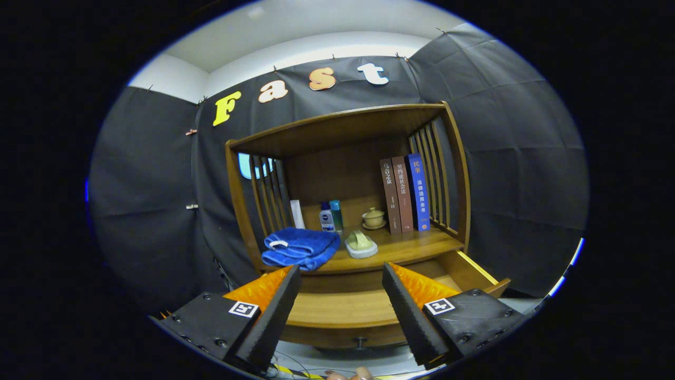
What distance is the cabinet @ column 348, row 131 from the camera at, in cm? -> Around 44.4 cm.
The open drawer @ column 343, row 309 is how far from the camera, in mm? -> Roughly 334 mm.
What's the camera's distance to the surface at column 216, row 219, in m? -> Around 1.084 m.
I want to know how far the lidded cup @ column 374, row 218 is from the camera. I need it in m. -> Depth: 0.583 m.
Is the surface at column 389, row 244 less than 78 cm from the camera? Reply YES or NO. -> YES
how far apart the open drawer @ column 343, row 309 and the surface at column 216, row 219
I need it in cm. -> ~124.2 cm
